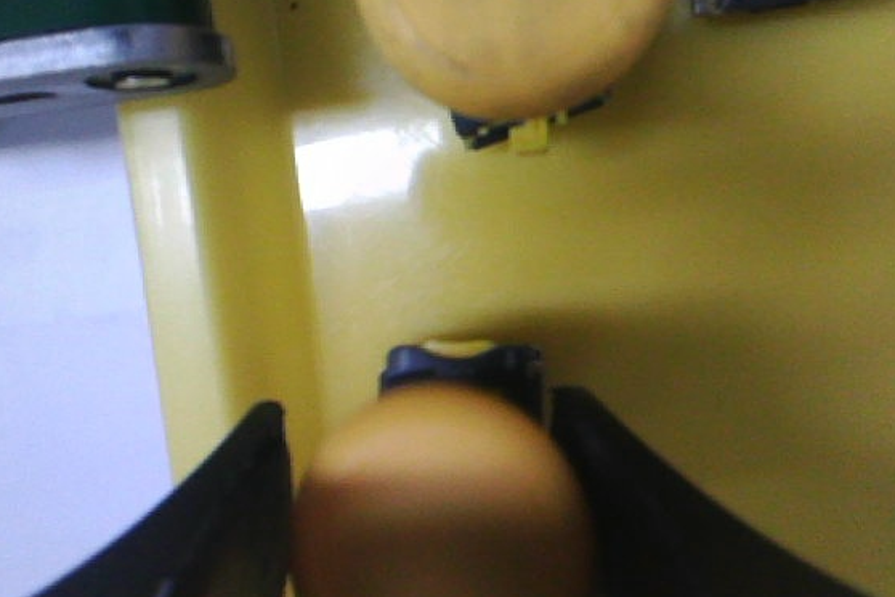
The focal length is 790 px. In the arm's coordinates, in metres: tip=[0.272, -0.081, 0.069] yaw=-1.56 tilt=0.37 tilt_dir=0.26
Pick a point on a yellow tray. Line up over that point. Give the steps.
Yellow tray: at (740, 244)
Spot straight below the gripper: (432, 458)
Offset right in the image ≈ 0.060 m
Offset up in the image ≈ 0.029 m
Image right, in the arm's axes = (cos(yaw), sin(yaw)) = (cos(-1.56), sin(-1.56)) = (0.011, -1.000)
Image up, in the arm's axes = (-sin(yaw), cos(yaw)) = (1.000, 0.011)
Move = offset right × image right + offset up × image up = 0.060 × (0.011, -1.000) + 0.029 × (1.000, 0.011) = (0.030, -0.060) m
Goal = tip + move = (0.272, -0.081) + (0.030, -0.060) = (0.302, -0.141) m
Distance to move = √(0.030² + (-0.060)²) = 0.067 m
Lined up to begin with (within 0.02 m)? 0.067 ≥ 0.02, so no
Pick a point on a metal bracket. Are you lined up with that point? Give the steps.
Metal bracket: at (64, 76)
Spot straight below the gripper: (432, 458)
Offset right in the image ≈ -0.049 m
Offset up in the image ≈ 0.057 m
Image right, in the arm's axes = (cos(yaw), sin(yaw)) = (cos(-1.56), sin(-1.56)) = (0.011, -1.000)
Image up, in the arm's axes = (-sin(yaw), cos(yaw)) = (1.000, 0.011)
Move = offset right × image right + offset up × image up = -0.049 × (0.011, -1.000) + 0.057 × (1.000, 0.011) = (0.056, 0.050) m
Goal = tip + move = (0.272, -0.081) + (0.056, 0.050) = (0.328, -0.031) m
Distance to move = √(0.056² + 0.050²) = 0.075 m
Lined up (within 0.02 m)? 0.075 ≥ 0.02, so no
